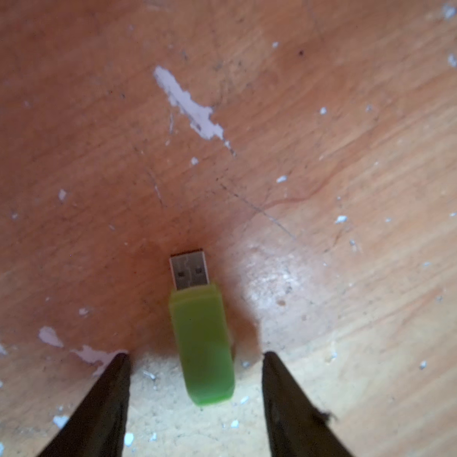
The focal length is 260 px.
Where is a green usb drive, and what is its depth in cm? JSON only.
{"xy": [195, 300], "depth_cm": 8.5}
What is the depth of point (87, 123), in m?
0.080
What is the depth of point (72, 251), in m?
0.087
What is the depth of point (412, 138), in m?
0.090
